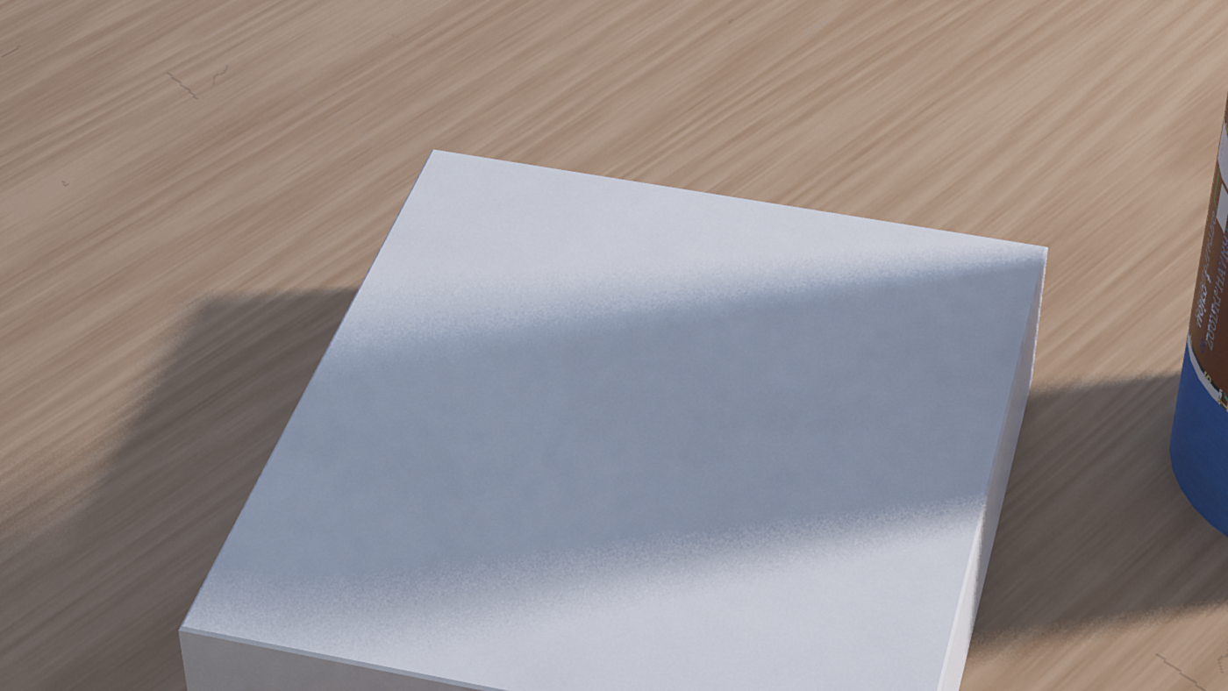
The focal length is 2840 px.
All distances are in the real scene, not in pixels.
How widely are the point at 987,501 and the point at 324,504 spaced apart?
0.16 meters

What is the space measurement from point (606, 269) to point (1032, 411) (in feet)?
0.43

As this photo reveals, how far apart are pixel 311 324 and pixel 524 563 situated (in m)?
0.17

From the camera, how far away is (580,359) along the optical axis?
74.3 cm

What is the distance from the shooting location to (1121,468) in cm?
78.4

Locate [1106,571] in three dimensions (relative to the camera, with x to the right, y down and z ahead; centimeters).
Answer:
(13.1, 6.0, 75.4)

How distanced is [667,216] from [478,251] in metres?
0.05

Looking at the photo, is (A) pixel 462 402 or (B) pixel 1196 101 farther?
(B) pixel 1196 101

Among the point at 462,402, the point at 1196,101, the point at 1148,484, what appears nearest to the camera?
the point at 462,402

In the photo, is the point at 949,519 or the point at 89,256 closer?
the point at 949,519

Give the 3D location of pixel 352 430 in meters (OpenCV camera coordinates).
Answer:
(-0.067, 0.022, 0.723)

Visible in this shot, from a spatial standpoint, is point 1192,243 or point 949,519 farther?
point 1192,243

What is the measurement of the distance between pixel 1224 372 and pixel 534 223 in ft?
0.63

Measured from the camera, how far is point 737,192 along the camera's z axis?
34.62 inches

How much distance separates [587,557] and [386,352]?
9.3cm

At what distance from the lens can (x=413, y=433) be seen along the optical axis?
0.72 meters

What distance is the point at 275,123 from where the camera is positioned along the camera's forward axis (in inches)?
35.74

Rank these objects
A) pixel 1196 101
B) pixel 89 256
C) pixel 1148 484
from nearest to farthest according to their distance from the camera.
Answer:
pixel 1148 484
pixel 89 256
pixel 1196 101

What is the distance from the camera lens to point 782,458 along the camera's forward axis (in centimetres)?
71.4

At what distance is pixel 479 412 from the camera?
72.8cm

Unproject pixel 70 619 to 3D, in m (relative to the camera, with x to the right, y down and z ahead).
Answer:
(-0.142, 0.072, 0.742)

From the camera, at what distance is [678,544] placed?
69.1 centimetres

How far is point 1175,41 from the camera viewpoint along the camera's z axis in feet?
3.09
